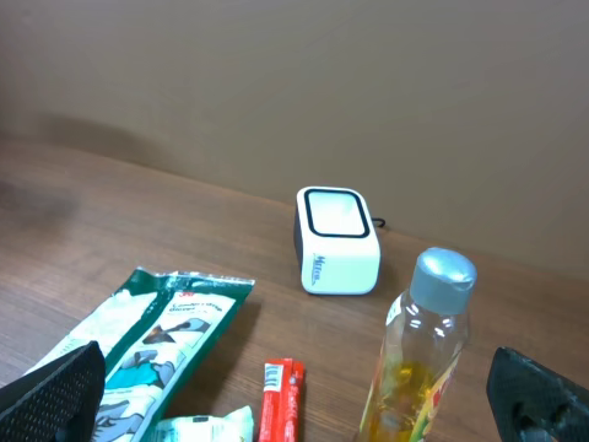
The front-to-back separation from the spot at (x=65, y=311) back to the spot at (x=428, y=109) is 6.7 in.
Subtracting the depth of the spot at (x=340, y=383) from that of the spot at (x=328, y=230) gives 4.6 in.
The front-to-back separation from the spot at (x=425, y=387) back to the spot at (x=406, y=36) is 12.4 in.
Measured in 3D, the distance from the spot at (x=328, y=230) to the spot at (x=65, y=311) is 11.0 in.
Looking through the camera, the spot at (x=331, y=248) is about 17.2 in away.
distance from the spot at (x=406, y=36) to the spot at (x=340, y=383) is roughly 17.5 in
